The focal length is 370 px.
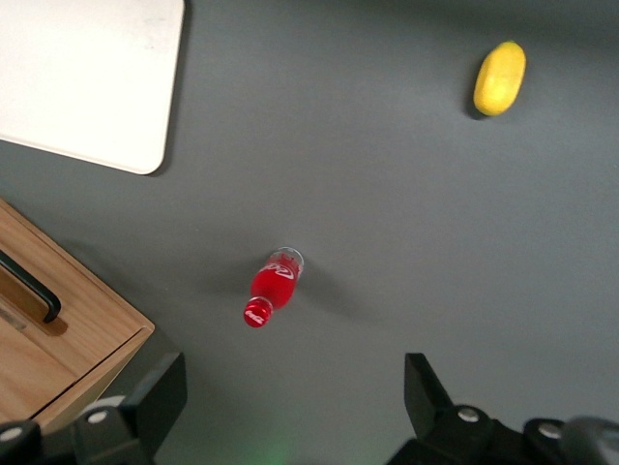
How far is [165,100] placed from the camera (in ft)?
1.751

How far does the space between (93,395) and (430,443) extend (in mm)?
557

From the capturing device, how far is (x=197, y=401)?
64.4 centimetres

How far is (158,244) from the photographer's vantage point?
23.08 inches

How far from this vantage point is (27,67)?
540 millimetres

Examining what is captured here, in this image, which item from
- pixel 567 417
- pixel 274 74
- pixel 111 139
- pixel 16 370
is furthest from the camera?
pixel 567 417

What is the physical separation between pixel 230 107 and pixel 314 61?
134 mm

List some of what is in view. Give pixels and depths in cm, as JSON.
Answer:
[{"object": "black handle", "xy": [29, 286], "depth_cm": 46.6}, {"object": "small red bottle", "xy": [272, 286], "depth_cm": 44.3}, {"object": "cabinet", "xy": [68, 328], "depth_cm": 49.4}]

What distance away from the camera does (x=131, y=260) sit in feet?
1.957

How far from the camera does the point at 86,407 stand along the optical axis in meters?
0.506

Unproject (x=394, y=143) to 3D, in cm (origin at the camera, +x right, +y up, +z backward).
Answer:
(11.3, 12.5, -52.4)

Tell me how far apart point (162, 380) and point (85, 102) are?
56.3 centimetres

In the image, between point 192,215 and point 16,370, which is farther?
point 192,215

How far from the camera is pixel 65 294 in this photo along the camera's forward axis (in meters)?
0.534

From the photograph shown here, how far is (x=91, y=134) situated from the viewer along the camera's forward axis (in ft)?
1.815

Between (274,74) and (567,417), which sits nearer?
(274,74)

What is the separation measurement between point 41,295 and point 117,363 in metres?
0.132

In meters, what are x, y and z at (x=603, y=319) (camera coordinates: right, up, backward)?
(0.434, -0.130, -0.554)
